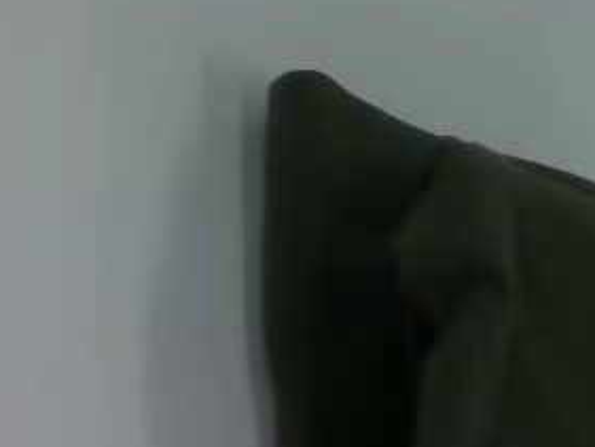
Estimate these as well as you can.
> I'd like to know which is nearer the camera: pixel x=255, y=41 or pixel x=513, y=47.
Going with pixel x=255, y=41.
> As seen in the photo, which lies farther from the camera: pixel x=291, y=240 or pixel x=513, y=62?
My answer is pixel x=513, y=62.
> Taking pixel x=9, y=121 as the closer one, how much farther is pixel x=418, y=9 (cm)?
It's 7.0 cm deeper.
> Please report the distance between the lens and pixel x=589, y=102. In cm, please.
Close to 29.7 cm.
